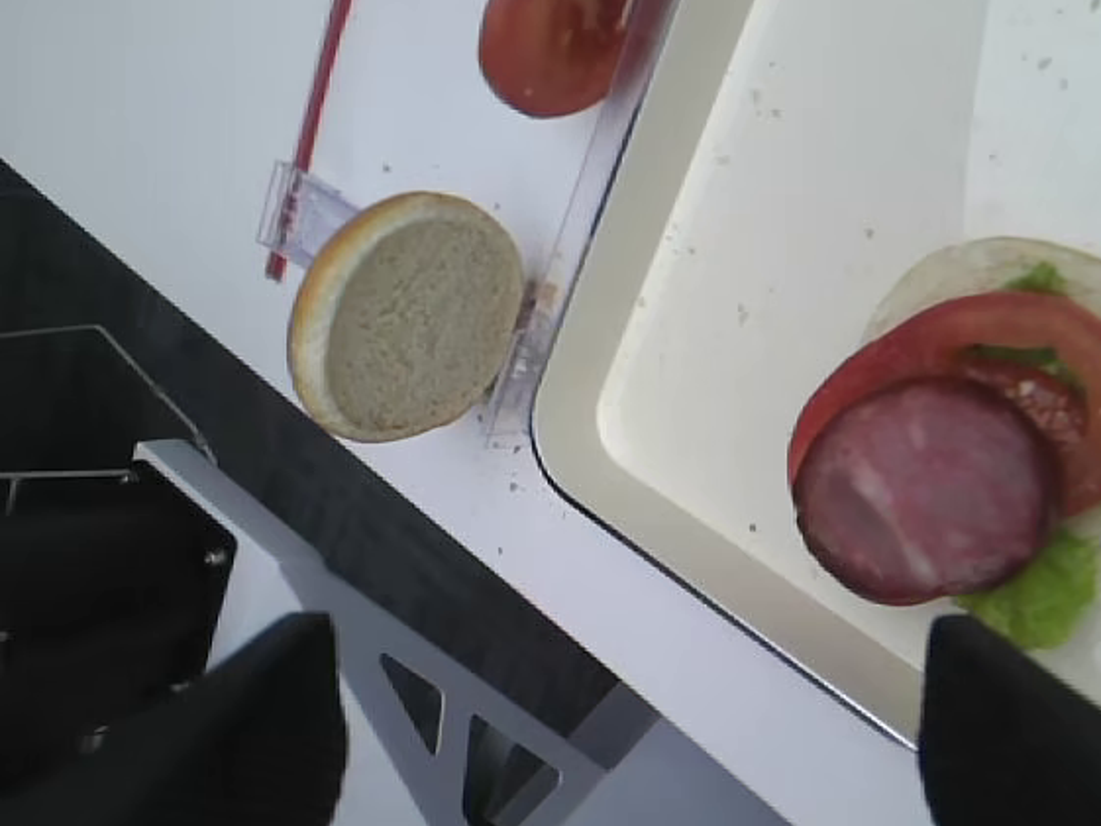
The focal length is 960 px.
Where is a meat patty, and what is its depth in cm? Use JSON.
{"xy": [923, 489], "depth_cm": 22.6}
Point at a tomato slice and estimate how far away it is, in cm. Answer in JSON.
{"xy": [1070, 385], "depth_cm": 22.3}
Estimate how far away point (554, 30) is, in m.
0.27
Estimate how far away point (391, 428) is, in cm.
32.3
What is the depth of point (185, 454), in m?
0.46
